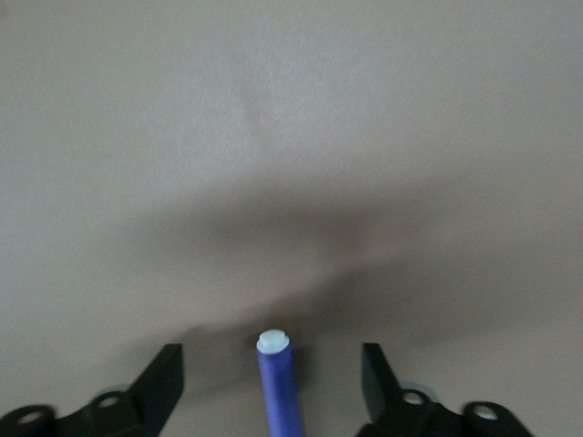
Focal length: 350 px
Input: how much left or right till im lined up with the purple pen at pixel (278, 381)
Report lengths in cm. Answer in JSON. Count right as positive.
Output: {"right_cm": 0.3}
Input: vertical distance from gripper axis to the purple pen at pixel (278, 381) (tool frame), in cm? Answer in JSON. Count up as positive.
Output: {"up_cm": -0.5}
